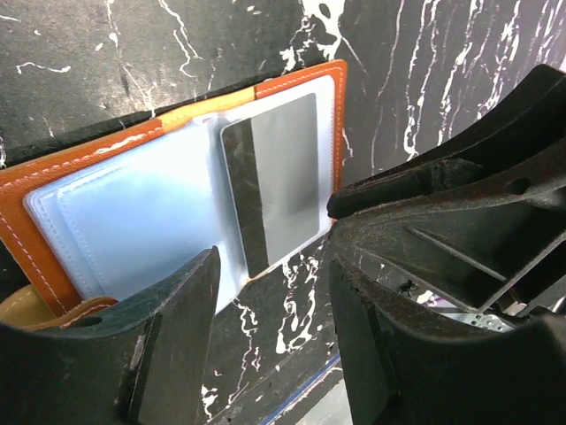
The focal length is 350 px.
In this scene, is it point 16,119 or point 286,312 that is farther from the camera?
point 286,312

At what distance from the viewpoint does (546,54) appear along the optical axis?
0.409 metres

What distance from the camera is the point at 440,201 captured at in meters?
0.147

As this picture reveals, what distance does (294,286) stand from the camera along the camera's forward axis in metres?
0.239

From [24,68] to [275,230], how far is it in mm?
121

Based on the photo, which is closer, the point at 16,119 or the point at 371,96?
the point at 16,119

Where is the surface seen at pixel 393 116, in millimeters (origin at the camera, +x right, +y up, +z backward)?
(79, 67, -234)

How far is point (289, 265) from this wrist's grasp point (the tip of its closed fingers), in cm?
7.7

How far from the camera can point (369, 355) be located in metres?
0.085

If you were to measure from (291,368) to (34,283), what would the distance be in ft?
0.762

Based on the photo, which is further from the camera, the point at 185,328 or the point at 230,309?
the point at 230,309

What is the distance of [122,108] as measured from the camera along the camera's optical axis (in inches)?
4.57

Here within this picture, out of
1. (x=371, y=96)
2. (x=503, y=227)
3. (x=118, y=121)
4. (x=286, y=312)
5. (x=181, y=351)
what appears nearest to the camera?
(x=181, y=351)

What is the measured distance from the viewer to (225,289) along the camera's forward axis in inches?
6.94

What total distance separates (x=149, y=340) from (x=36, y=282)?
64mm

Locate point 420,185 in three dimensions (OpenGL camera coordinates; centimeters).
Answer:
(7.4, 1.5, -17.7)

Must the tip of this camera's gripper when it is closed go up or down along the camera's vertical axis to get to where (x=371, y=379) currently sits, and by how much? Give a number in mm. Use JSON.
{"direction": "down", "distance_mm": 20}

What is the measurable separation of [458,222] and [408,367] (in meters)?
0.112

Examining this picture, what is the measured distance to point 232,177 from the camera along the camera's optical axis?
0.148 metres

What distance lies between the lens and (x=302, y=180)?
17.9 cm

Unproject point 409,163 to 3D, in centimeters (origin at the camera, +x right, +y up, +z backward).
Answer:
(7.0, 2.7, -18.4)

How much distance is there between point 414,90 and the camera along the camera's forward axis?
0.239m

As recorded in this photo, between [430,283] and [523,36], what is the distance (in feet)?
1.036

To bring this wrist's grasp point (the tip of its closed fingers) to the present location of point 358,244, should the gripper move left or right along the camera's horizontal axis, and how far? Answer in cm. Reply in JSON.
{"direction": "right", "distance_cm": 4.2}

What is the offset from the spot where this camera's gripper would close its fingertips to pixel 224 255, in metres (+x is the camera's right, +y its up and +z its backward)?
(-0.023, 0.000, -0.016)

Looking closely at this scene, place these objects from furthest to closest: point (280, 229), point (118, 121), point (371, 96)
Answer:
1. point (371, 96)
2. point (280, 229)
3. point (118, 121)

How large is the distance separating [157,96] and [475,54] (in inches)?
10.80
